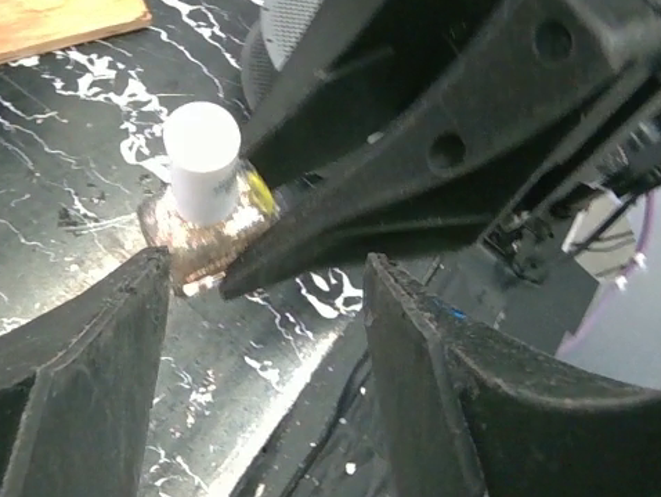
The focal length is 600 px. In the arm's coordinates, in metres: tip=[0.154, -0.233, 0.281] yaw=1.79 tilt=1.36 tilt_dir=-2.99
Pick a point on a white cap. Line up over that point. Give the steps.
White cap: at (199, 130)
Spot straight below the gripper: (247, 282)
Error right in the picture ≈ -0.023 m
Error up in the picture ≈ 0.015 m
Picture right, in the arm's axes = (cos(yaw), sin(yaw)) = (cos(1.79), sin(1.79)) = (-0.217, 0.976)
Picture up, in the arm's axes = (-sin(yaw), cos(yaw)) = (-0.976, -0.217)
Move = error right × picture right + error up × picture up = -0.023 × (-0.217, 0.976) + 0.015 × (-0.976, -0.217) = (-0.010, -0.026) m
Goal = tip + move = (0.154, -0.233) + (-0.010, -0.026) = (0.144, -0.259) m
Distance to move = √((-0.010)² + (-0.026)²) = 0.028 m
Already lined up (within 0.02 m)? 0.028 ≥ 0.02, so no
